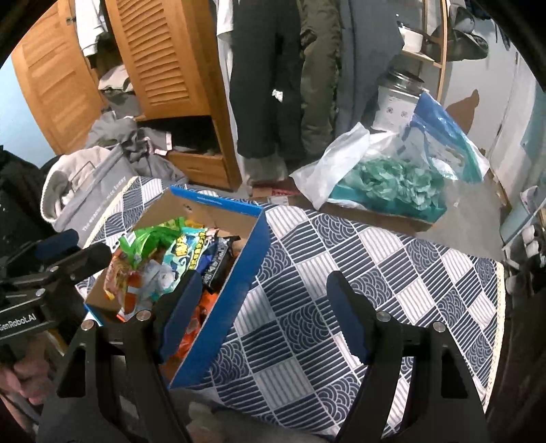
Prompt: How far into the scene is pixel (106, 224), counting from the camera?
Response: 49.9 cm, roughly.

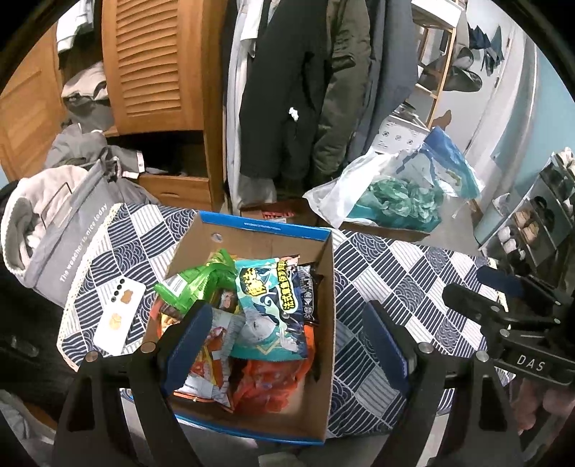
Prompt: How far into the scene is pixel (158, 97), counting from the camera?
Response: 48.8 cm, roughly.

